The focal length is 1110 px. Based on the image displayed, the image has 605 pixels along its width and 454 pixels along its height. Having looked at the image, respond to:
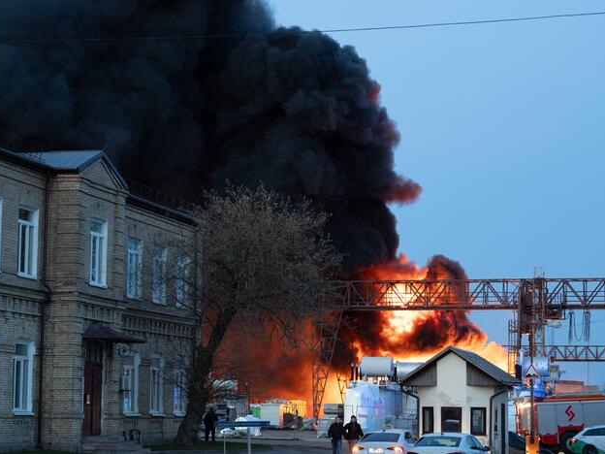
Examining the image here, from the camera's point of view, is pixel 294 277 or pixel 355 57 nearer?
pixel 294 277

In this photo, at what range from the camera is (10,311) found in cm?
3240

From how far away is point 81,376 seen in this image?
3456cm

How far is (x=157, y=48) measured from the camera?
239 ft

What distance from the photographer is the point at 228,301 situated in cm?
3978

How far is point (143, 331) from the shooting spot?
4096 centimetres

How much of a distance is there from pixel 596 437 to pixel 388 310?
3191 centimetres

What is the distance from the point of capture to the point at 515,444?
41.1 metres

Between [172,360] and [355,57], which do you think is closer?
[172,360]

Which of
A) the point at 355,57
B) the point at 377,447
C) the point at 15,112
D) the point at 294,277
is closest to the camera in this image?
the point at 377,447

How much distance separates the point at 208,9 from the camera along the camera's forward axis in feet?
256

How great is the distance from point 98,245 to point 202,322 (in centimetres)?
895

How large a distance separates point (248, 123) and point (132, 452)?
43.4 m

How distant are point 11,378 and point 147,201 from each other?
33.3 ft

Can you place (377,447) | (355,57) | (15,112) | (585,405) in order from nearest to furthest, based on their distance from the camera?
(377,447)
(585,405)
(15,112)
(355,57)

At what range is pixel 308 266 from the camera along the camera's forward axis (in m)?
39.1

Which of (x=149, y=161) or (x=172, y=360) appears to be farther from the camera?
(x=149, y=161)

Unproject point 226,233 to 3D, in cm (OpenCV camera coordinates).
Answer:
(-272, 23, 3965)

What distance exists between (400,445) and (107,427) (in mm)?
10351

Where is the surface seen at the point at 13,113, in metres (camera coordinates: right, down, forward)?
(-17.16, -6.76, 65.86)

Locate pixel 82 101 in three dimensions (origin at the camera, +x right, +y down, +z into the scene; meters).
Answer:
(-13.94, -7.97, 70.49)

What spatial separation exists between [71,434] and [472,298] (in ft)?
148

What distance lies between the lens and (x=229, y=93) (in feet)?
254
